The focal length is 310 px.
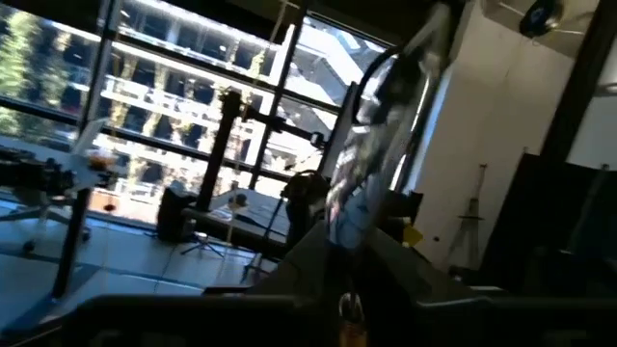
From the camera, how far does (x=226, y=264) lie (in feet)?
8.975

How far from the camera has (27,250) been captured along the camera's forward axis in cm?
214.5

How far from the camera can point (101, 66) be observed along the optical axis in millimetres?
2812

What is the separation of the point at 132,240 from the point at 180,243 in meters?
0.406

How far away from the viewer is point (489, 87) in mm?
3225

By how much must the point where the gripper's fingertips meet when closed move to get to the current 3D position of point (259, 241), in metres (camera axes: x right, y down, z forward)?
(-0.165, 0.175, 0.827)

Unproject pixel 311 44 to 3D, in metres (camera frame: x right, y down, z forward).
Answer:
(0.004, -1.303, 3.070)

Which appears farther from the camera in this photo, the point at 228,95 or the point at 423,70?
the point at 228,95

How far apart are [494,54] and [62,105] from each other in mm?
4224

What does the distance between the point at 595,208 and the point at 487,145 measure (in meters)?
1.282

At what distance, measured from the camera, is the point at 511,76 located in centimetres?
323.9

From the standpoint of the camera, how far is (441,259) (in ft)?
11.202

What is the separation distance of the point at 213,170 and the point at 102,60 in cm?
258.0

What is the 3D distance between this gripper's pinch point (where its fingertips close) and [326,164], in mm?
715

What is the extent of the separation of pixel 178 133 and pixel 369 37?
2097 mm

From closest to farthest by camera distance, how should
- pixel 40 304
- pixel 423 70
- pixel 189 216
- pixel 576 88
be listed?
pixel 423 70, pixel 189 216, pixel 40 304, pixel 576 88

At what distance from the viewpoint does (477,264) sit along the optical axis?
344.4 cm

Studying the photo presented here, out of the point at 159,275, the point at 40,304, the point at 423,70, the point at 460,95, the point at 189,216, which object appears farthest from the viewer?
the point at 460,95

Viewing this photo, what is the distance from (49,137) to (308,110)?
2423 mm

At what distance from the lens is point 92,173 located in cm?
175.8

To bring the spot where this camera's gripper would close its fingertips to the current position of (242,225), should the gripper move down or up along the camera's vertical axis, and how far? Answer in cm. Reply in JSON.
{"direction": "down", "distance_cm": 13.2}

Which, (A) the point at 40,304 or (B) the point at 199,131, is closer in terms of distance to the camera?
(A) the point at 40,304

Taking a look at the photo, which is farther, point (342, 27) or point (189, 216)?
point (342, 27)

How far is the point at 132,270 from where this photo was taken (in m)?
2.281

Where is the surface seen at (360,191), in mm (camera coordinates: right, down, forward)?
(14, 4, 88)

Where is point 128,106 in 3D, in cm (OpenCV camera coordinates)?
(-173.9, -66.9, 294.6)

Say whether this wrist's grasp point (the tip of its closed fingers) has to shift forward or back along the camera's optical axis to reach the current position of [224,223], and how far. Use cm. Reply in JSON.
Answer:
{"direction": "forward", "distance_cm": 84.4}
